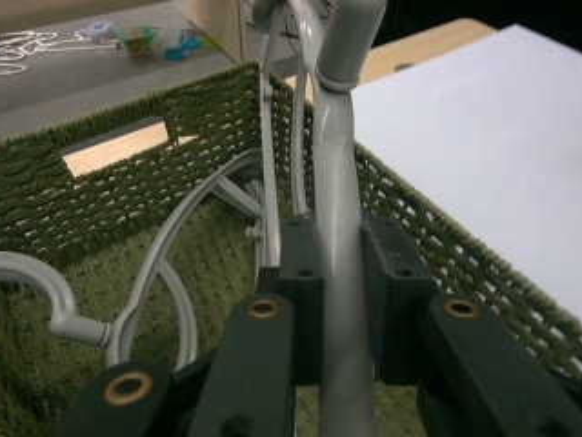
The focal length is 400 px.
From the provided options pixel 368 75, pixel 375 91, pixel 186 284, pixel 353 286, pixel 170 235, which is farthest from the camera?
pixel 368 75

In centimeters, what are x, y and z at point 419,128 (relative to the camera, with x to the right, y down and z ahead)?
(15.8, -11.0, 47.8)

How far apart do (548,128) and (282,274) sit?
52.9 centimetres

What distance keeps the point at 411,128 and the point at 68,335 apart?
16.30 inches

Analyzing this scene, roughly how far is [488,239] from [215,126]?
0.274 metres

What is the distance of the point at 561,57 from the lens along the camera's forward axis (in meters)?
0.595

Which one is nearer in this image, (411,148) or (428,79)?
(411,148)

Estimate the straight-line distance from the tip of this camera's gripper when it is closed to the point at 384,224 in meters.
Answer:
0.015

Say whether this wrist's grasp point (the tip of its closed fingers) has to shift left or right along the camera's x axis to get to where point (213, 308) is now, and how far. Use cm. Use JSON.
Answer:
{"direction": "left", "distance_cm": 7.5}

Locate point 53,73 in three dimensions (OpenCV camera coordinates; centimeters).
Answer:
(-109.1, -66.6, 184.6)

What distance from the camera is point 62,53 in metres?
1.967

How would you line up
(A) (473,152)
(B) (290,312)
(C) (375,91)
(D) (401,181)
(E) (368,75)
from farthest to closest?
(E) (368,75) → (C) (375,91) → (A) (473,152) → (D) (401,181) → (B) (290,312)

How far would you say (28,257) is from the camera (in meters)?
0.219

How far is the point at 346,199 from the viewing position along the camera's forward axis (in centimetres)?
11.7

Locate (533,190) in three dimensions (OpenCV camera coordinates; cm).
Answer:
(25.9, -3.0, 40.9)

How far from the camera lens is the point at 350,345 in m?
0.088

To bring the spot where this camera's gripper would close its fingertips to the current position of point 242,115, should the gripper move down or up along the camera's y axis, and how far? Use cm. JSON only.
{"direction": "up", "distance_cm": 10.2}

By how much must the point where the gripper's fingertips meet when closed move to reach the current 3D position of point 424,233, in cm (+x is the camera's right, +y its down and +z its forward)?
(7.2, 0.2, 13.7)

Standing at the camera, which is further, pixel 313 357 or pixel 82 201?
pixel 82 201

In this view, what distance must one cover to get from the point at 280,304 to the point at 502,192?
0.406m

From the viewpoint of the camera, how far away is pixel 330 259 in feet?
0.330

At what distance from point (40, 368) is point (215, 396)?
0.297 meters

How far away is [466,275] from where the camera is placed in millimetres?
235

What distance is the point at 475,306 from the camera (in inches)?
2.83

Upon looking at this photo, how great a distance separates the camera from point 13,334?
0.291 meters

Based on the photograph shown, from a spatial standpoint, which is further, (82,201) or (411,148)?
(411,148)

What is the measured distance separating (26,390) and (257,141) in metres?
0.272
